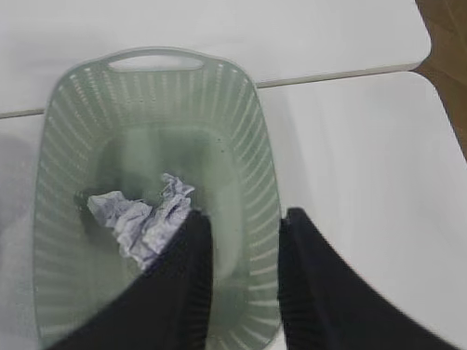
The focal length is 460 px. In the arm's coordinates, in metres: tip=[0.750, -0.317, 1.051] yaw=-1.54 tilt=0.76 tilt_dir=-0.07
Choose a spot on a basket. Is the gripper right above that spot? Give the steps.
Basket: at (150, 65)
Where the gripper would land: (207, 264)
Offset right in the image ≈ -0.048 m
Offset up in the image ≈ 0.143 m
Image right, in the arm's axes = (cos(yaw), sin(yaw)) = (cos(-1.54), sin(-1.54)) = (0.031, -1.000)
Image up, in the arm's axes = (-sin(yaw), cos(yaw)) = (1.000, 0.031)
Move = offset right * image right + offset up * image up = -0.048 * (0.031, -1.000) + 0.143 * (1.000, 0.031) = (0.142, 0.052) m
Target = tip + move = (0.750, -0.317) + (0.142, 0.052) = (0.892, -0.265) m
Distance to move = sqrt(0.142^2 + 0.052^2) = 0.151 m
Lined up (within 0.02 m)? 0.151 >= 0.02, so no
